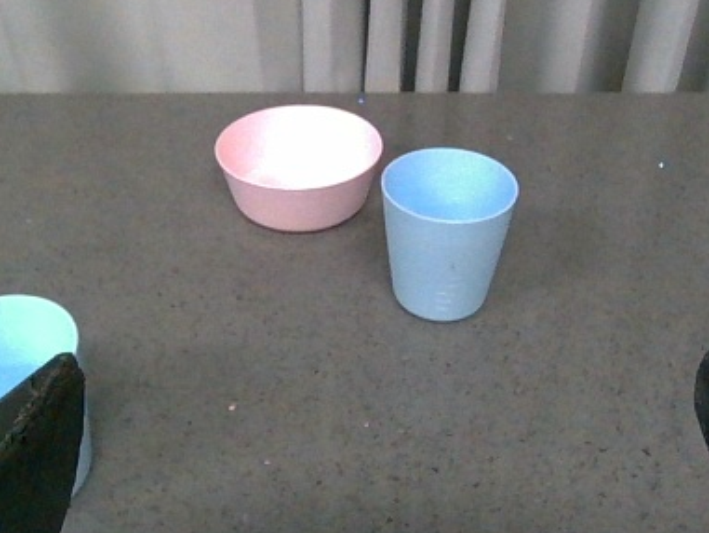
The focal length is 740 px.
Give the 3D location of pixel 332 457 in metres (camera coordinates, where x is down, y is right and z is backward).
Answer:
(0.093, -0.011, -0.374)

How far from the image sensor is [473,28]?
0.67m

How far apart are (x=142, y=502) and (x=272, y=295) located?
15.7cm

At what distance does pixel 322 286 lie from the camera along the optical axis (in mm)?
479

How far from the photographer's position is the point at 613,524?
34.7cm

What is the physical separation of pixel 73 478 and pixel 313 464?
0.28 metres

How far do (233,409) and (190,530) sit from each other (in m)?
0.07

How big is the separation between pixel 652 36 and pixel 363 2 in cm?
27.2

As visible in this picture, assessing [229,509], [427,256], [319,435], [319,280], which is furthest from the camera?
[319,280]

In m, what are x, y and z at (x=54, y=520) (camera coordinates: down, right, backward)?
(0.031, -0.037, -0.092)

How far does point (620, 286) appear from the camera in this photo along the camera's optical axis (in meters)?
0.48

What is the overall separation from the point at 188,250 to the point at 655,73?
1.569ft

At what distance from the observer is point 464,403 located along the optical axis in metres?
0.40

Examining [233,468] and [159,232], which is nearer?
[233,468]

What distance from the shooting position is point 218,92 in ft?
2.35

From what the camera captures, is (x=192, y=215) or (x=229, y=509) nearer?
(x=229, y=509)

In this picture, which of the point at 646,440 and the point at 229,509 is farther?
the point at 646,440

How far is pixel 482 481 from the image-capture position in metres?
0.36

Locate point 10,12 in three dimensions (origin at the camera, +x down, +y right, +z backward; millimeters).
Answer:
(-235, -319, -655)

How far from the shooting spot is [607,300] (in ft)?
1.54

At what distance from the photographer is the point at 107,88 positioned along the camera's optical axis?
718mm

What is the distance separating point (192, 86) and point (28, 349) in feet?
1.37

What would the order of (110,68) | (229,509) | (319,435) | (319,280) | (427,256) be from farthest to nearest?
(110,68)
(319,280)
(427,256)
(319,435)
(229,509)
